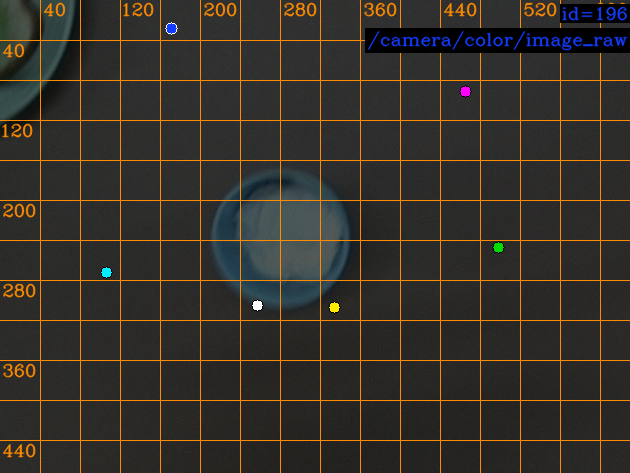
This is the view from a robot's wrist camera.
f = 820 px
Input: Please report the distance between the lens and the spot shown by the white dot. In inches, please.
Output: 23.1
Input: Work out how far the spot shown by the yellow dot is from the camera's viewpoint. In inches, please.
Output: 22.9
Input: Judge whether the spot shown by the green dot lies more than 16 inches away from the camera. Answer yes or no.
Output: yes
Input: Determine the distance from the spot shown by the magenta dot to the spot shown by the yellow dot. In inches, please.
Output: 6.9
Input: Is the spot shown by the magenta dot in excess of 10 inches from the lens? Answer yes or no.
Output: yes
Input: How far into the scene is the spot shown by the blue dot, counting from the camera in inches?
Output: 22.3
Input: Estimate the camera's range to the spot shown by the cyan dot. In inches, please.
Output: 23.3
